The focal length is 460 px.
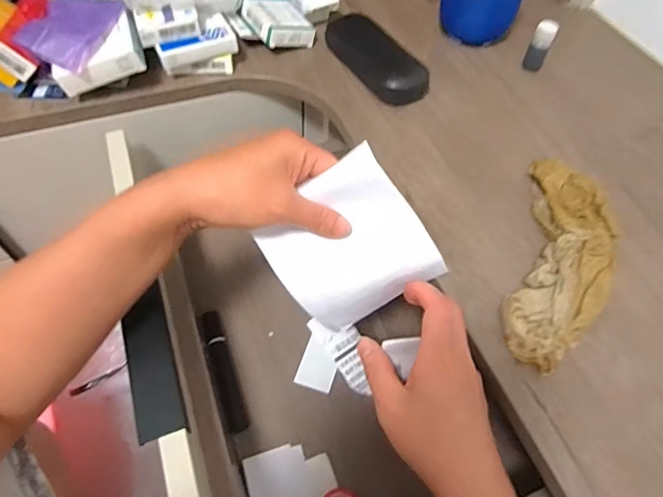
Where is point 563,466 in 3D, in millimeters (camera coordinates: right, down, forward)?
(149, 141, 295)

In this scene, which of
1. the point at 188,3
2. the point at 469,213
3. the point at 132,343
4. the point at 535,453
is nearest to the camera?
the point at 535,453

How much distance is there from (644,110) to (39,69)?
632 millimetres

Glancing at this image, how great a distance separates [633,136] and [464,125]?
173 millimetres

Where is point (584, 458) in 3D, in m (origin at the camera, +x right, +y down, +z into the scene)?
(0.164, 0.136, 0.297)

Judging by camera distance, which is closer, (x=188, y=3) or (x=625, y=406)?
(x=625, y=406)

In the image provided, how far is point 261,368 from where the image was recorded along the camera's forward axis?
1.593 ft

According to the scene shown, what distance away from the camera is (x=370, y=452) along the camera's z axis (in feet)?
1.444

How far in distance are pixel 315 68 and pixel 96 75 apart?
0.228 m

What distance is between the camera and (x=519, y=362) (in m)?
0.331

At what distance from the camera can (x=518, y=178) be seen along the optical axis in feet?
1.413

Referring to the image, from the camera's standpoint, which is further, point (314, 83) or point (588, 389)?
point (314, 83)

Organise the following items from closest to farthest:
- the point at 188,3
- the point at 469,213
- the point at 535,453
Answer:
1. the point at 535,453
2. the point at 469,213
3. the point at 188,3

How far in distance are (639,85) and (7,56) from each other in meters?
0.673

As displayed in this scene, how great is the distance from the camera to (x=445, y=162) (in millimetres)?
441

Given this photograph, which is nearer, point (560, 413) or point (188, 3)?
point (560, 413)

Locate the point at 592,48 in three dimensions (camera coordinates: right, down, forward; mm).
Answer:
(331, -254, 581)

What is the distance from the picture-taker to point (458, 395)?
0.969 feet

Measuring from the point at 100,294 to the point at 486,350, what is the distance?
10.68 inches

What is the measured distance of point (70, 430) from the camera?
2.241ft

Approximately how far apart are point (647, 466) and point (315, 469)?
10.50 inches

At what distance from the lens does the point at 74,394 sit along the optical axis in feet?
2.297

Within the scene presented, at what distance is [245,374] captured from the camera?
0.479 meters
